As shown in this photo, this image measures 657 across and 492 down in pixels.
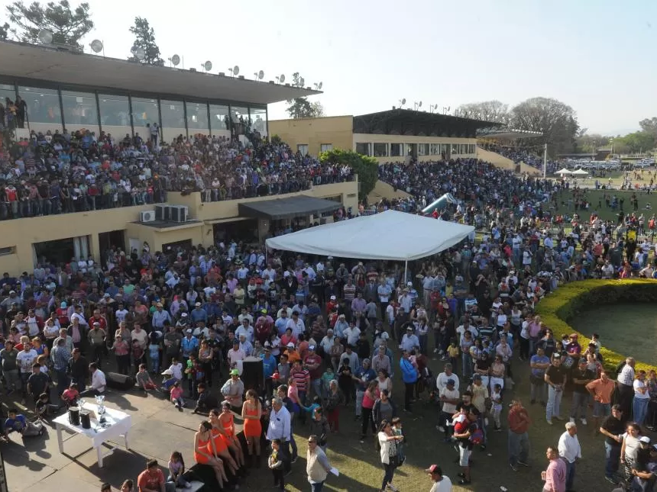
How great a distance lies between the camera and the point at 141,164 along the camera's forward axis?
70.8ft

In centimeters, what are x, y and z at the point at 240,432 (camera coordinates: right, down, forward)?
(-133, 282, 765)

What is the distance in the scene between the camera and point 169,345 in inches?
389

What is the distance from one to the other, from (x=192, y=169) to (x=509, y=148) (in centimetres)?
6576

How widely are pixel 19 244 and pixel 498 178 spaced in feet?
128

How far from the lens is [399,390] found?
9948mm

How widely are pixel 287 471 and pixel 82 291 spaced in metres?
7.73

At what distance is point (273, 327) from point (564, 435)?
5970 millimetres

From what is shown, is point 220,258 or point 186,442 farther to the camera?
point 220,258

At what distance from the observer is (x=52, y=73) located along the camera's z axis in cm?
1996

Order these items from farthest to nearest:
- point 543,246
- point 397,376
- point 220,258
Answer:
point 543,246 > point 220,258 > point 397,376

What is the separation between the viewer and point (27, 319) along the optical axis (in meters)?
10.2

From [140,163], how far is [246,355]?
1493cm

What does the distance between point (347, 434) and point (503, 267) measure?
31.6ft

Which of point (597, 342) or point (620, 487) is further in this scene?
point (597, 342)

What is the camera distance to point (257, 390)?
868cm

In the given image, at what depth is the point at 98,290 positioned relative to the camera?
13.4m

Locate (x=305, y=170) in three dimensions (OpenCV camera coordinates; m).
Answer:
(-1.25, -4.18, 27.99)

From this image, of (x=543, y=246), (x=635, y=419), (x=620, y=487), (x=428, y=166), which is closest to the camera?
(x=620, y=487)

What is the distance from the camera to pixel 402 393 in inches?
386

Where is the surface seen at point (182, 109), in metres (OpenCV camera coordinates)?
(-7.66, -7.20, 26.63)

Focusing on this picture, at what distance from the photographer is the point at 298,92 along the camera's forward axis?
29.8 m
